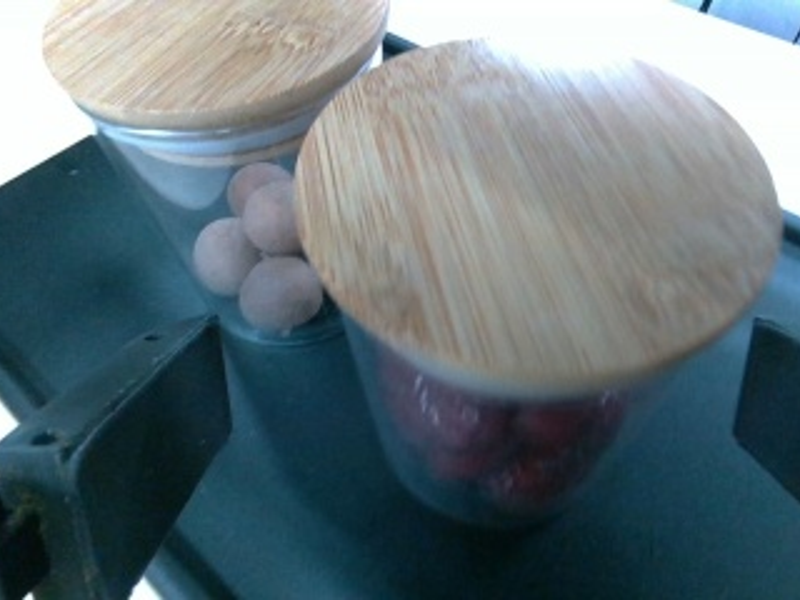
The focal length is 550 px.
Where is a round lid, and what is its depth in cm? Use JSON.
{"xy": [541, 216], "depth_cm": 7.2}
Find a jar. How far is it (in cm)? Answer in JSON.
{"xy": [201, 81], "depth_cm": 9.4}
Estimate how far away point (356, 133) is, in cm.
8.2
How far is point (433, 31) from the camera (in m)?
0.279
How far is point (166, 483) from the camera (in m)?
0.073
